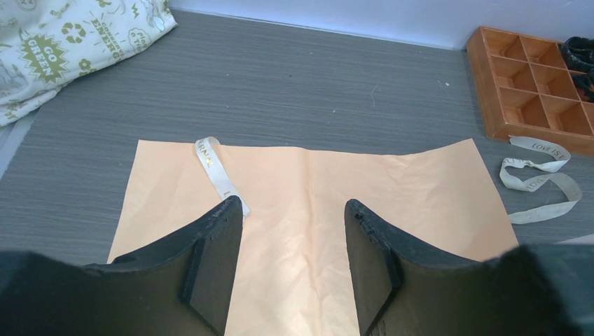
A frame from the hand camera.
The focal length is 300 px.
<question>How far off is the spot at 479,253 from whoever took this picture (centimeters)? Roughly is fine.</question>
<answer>It's about 41 cm away.</answer>
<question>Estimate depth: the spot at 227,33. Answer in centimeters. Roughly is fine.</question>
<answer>59 cm or so.</answer>
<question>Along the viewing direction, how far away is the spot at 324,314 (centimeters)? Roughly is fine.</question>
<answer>Roughly 38 cm.</answer>
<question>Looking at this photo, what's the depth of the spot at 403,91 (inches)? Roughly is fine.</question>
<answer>Looks like 23 in.</answer>
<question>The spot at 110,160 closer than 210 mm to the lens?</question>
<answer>No</answer>
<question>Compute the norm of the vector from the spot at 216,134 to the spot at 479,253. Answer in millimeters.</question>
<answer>Around 421 mm, point to point.</answer>
